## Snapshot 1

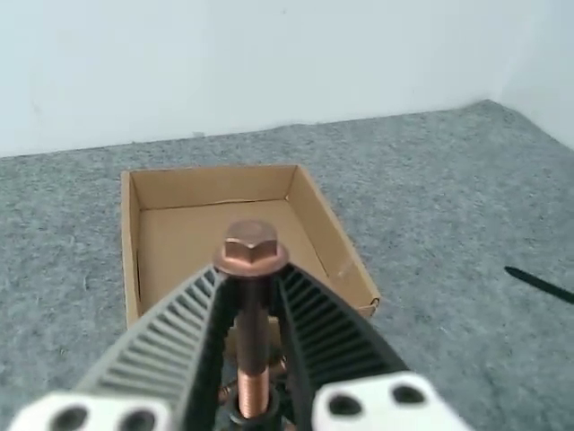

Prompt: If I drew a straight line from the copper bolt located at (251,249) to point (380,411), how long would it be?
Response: My estimate is 2.1in.

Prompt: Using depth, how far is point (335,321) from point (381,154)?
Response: Approximately 17.1in.

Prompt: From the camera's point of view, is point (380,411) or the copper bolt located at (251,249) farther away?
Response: Farther: the copper bolt located at (251,249)

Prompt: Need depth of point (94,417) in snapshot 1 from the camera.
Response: Approximately 2.8in.

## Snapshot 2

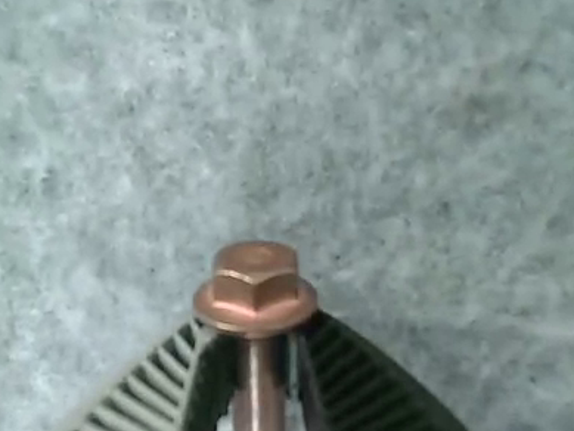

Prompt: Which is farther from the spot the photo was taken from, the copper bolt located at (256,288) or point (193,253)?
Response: Point (193,253) is deeper.

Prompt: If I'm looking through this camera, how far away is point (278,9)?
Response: Approximately 5.9in.

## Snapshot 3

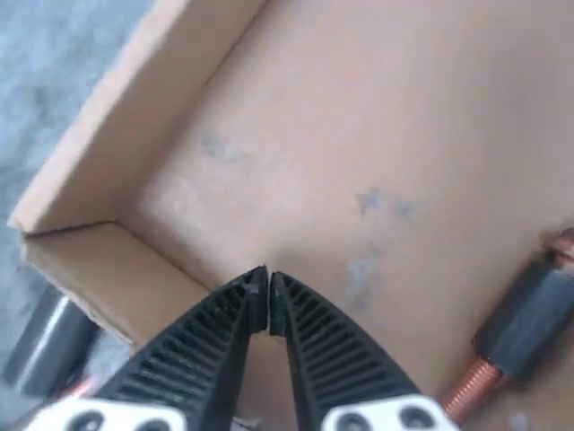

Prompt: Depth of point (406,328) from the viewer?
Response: Its depth is about 5.9in.

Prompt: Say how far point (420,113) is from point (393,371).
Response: Just about 3.8in.

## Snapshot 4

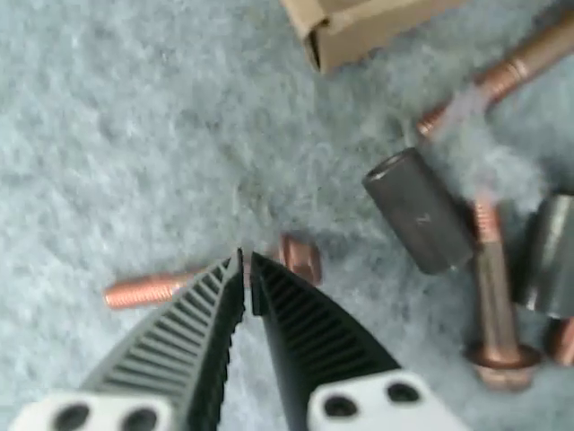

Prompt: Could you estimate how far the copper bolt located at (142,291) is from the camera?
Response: Depth: 6.3in.

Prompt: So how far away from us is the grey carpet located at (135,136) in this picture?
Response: The grey carpet located at (135,136) sits about 6.3in away.

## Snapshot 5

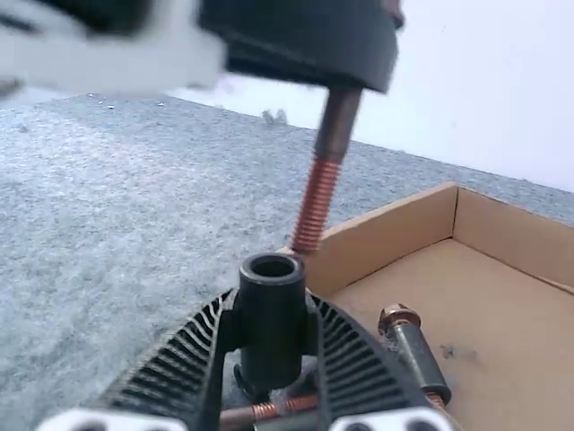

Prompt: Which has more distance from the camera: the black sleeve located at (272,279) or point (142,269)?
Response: The farther one is point (142,269).

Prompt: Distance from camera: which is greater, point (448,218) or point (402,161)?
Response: It's point (402,161).

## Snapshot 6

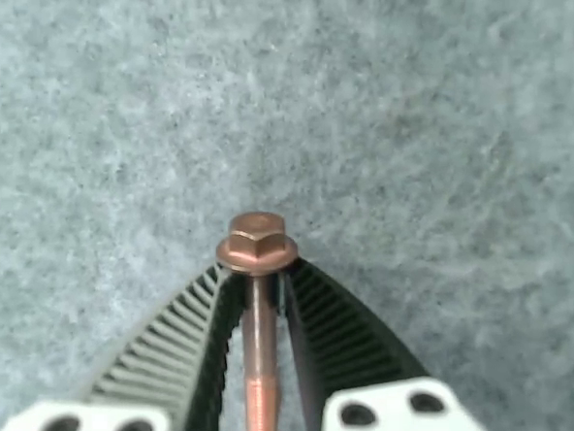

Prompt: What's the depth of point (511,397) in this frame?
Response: Approximately 5.6in.

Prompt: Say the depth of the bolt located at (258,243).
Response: I'd estimate 4.5in.

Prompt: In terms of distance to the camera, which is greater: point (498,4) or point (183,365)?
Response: Point (498,4) is the farther one.

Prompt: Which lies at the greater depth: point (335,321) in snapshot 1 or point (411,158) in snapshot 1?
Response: point (411,158) in snapshot 1

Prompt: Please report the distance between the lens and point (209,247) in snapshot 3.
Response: I'd estimate 5.7in.

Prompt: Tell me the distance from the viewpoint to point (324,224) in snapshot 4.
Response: Roughly 5.8in.

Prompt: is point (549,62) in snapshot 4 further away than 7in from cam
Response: no

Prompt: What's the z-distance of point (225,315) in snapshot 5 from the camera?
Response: Around 4.4in.

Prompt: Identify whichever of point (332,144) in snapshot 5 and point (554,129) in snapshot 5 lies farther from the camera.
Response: Probably point (554,129) in snapshot 5.

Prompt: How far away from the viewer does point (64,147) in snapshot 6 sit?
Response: 6.2in from the camera.

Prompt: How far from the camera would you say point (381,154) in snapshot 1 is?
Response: Estimated at 19.9in.

